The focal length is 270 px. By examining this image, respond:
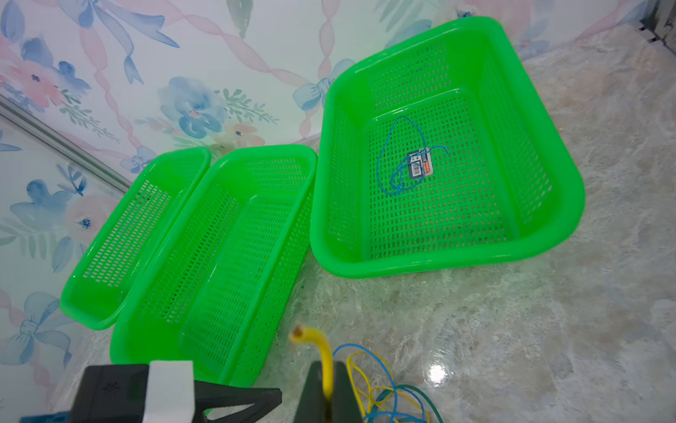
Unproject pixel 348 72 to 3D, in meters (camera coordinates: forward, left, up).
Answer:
(0.498, -0.018, 0.233)

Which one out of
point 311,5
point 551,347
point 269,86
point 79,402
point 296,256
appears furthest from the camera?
point 269,86

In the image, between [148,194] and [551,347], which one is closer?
[551,347]

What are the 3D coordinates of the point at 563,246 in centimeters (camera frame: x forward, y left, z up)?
(31.0, -25.5, -3.7)

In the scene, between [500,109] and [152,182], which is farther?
[152,182]

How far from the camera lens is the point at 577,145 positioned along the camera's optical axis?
362 millimetres

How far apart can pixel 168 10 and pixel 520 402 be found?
0.70 m

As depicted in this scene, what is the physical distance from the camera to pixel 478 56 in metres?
0.43

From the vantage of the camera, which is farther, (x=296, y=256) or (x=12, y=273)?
(x=12, y=273)

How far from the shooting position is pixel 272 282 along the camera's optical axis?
1.127 ft

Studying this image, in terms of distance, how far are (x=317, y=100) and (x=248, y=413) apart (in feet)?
1.70

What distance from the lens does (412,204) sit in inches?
16.38

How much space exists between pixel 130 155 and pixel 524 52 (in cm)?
92.6

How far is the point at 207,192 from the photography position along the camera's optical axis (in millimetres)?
523

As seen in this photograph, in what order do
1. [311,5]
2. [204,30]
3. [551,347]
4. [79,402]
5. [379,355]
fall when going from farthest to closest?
[204,30] → [311,5] → [379,355] → [551,347] → [79,402]

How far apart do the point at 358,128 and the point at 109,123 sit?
23.98 inches

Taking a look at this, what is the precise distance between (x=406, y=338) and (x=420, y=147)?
0.946 ft

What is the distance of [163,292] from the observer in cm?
45.6

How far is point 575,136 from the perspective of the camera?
369 mm

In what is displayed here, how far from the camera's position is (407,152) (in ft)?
1.55

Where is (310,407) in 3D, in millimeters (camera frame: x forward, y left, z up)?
(70, 7, -49)

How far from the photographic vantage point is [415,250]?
1.239ft
